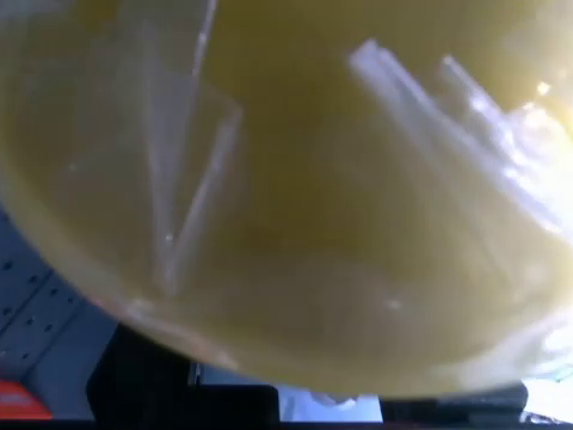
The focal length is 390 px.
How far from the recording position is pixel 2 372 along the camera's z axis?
0.256 metres

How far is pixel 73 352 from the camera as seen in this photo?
0.935 ft

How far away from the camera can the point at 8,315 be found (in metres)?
0.243

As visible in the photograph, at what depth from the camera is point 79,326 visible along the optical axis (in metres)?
0.295

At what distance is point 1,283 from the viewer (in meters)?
0.227

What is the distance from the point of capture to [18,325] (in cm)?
25.3

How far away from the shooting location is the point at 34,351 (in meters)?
0.275

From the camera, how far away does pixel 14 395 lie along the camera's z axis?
25.1cm
